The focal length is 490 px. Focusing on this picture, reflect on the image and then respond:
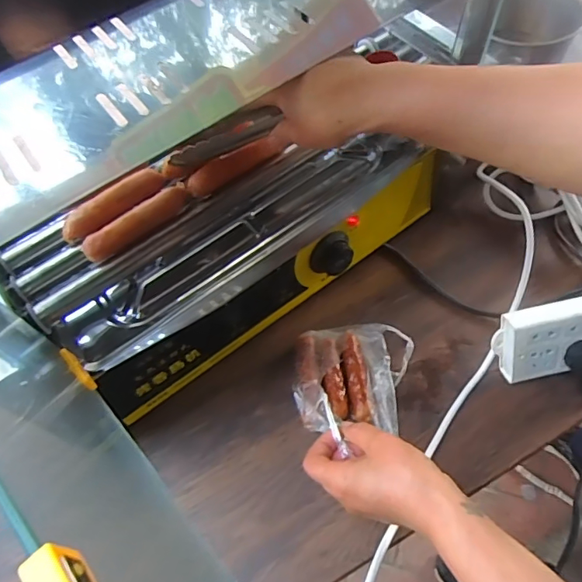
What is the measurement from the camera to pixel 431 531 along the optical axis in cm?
35.5

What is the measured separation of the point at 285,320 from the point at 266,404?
10.5 centimetres

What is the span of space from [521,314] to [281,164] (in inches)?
11.72

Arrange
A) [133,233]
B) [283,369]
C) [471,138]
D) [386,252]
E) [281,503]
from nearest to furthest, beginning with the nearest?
[471,138], [133,233], [281,503], [283,369], [386,252]

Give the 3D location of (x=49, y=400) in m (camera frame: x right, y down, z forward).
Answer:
(-0.227, 0.103, 0.460)

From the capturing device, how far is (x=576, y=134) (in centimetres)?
32.2

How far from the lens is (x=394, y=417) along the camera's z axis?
20.36 inches

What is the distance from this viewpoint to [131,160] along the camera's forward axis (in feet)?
1.607

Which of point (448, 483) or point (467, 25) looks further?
point (467, 25)

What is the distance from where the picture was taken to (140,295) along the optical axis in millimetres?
516

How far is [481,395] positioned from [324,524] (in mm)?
226

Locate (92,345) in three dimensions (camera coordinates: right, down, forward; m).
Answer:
(-0.197, 0.054, 0.488)

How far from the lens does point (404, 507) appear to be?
371mm

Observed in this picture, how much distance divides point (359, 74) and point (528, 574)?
36.5 cm

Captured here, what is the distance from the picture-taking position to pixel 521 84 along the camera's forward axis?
1.080ft

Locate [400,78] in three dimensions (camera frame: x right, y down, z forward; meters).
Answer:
(0.077, -0.151, 0.348)

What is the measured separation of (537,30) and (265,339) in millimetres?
605

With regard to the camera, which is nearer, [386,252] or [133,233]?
[133,233]

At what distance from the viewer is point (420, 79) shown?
13.51 inches

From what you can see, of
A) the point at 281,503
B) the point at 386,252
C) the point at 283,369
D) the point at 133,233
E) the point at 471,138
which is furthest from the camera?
the point at 386,252

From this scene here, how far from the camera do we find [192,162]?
471 millimetres

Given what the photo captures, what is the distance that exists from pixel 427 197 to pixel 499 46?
0.209 metres

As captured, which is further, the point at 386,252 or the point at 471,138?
the point at 386,252
